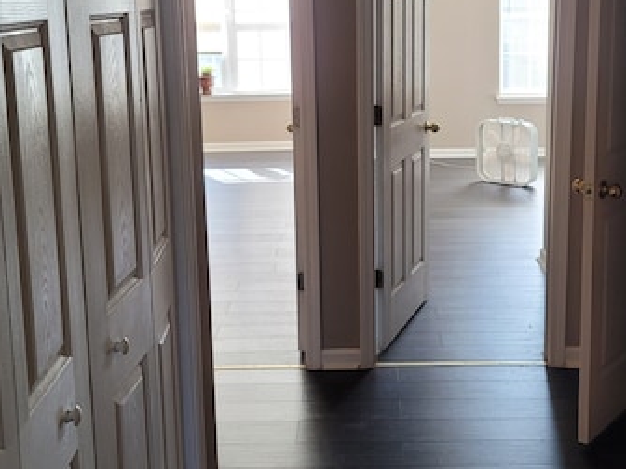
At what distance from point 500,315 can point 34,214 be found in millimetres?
3341

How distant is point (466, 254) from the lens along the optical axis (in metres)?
5.36

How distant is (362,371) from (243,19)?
5.78m

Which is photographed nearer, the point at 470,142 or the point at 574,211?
the point at 574,211

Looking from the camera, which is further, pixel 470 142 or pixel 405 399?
pixel 470 142

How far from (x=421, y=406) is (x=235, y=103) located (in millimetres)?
5912

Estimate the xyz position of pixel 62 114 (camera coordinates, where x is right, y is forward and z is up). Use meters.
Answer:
(-0.41, 1.46, 0.20)

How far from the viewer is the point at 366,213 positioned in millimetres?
3710

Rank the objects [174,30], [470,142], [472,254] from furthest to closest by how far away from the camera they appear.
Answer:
[470,142] > [472,254] > [174,30]

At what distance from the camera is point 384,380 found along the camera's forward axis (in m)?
3.76

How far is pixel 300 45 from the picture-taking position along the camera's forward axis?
3521 millimetres

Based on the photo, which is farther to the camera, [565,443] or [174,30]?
[565,443]

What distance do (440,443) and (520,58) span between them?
5734mm

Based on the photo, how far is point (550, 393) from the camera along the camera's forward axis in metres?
3.58

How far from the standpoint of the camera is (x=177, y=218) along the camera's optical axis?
2.35 m

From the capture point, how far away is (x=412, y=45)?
4018mm

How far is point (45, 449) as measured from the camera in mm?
1408

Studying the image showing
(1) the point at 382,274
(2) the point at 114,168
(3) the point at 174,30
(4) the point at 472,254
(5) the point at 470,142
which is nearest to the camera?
(2) the point at 114,168

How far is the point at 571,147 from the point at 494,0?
4838 mm

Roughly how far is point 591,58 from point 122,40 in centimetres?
167

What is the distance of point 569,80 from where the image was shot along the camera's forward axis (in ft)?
11.5

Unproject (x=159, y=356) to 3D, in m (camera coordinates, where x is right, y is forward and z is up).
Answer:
(-0.37, 2.18, -0.29)

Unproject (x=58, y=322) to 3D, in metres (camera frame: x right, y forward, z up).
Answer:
(-0.41, 1.47, -0.14)
